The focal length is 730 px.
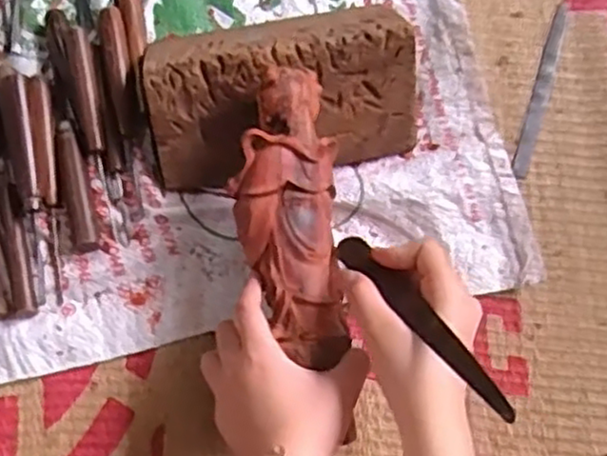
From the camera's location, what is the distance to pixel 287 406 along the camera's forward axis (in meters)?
0.445

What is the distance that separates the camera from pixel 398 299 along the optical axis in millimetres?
455

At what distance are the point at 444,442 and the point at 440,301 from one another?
8.2 centimetres

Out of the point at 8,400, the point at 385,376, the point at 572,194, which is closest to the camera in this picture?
the point at 385,376

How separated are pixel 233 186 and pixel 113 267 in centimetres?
13.1

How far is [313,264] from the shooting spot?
1.663 feet

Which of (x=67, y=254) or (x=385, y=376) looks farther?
(x=67, y=254)

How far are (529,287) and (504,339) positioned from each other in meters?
0.045

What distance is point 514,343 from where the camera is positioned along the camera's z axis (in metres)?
0.572

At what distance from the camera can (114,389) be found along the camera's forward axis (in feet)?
1.815

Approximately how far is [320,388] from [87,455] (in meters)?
0.208

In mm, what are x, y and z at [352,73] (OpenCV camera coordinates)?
(37, -117, 562)

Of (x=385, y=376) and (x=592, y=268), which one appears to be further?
(x=592, y=268)

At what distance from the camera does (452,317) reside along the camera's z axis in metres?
0.432

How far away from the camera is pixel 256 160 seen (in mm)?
508

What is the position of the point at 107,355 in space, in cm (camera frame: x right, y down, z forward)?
(-15.1, 9.9, 55.6)

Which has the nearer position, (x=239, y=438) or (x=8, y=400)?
(x=239, y=438)

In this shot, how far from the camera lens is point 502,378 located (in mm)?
569

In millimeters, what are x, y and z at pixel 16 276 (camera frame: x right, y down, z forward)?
(-224, 38, 561)

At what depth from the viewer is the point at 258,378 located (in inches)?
17.82

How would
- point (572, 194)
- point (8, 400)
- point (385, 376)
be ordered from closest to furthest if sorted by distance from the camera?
point (385, 376)
point (8, 400)
point (572, 194)

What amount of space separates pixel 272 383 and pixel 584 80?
379 mm

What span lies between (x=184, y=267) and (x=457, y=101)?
26.0 centimetres
